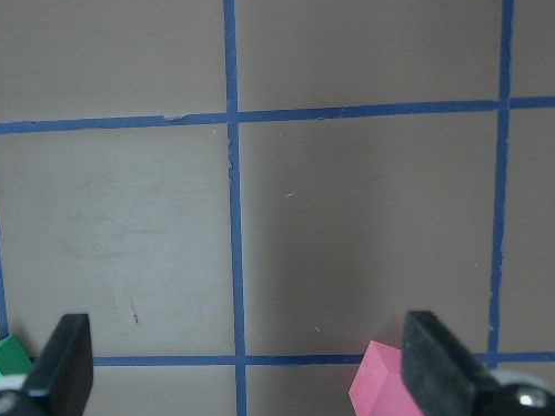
Suppose a toss meant for the green cube seen at [6, 358] hit the pink cube seen at [389, 414] instead. Did it go wide to the right or left of the target, as seen by the camera? Right.
If every pixel's x is replaced by the image width minus x, which side of the pink cube seen at [389, 414] does the green cube seen at [6, 358] land on, right or left? Right.
